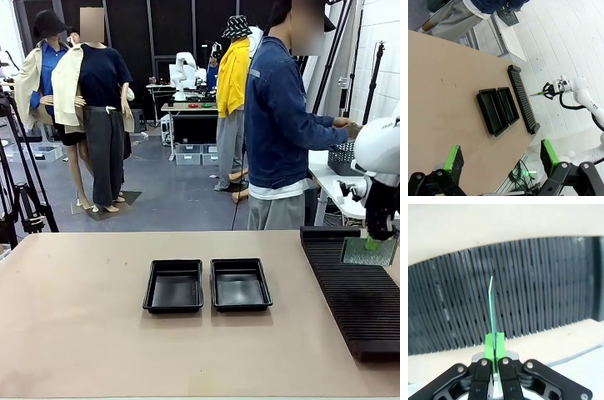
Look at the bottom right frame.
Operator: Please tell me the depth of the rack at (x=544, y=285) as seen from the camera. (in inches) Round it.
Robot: The rack at (x=544, y=285) sits about 10 inches away.
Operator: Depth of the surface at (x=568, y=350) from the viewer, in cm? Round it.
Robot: Close to 35 centimetres.
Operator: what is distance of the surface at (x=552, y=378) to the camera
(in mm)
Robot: I'd estimate 83 millimetres.
